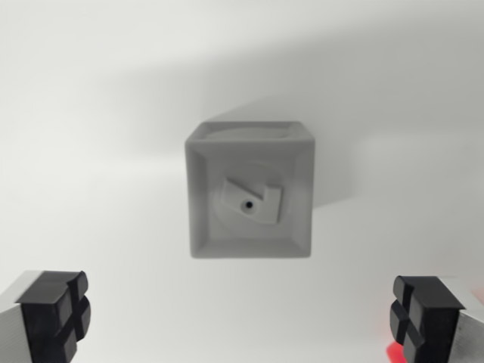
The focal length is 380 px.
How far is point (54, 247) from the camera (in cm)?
23.2
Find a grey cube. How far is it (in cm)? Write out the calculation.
Pixel: (251, 169)
Opposite edges: (188, 189), (312, 189)
Size in pixels = 312 − 188 = 124 px
Actual size ≈ 5.3 cm
Depth = focal length × actual size / size in pixels = 380 × 5.3 / 124 = 16.2 cm
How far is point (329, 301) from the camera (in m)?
0.240
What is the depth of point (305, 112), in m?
0.206
